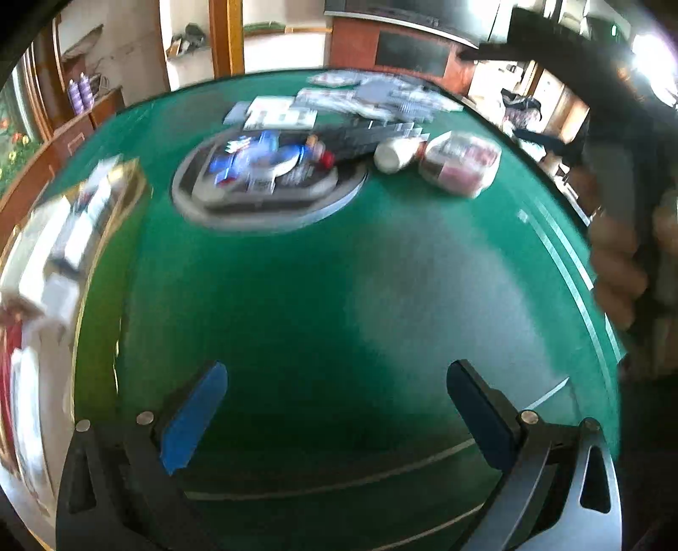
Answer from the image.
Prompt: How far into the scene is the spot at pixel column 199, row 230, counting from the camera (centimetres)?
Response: Approx. 17.3cm.

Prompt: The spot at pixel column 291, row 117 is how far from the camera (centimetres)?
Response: Approx. 27.9cm.

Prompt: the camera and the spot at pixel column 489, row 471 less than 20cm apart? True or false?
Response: True.

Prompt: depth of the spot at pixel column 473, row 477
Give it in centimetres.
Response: Approx. 10.2cm.

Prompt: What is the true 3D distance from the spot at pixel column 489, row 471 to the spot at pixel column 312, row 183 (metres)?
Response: Approx. 0.245m.

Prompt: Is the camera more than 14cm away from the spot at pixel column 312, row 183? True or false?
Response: True.

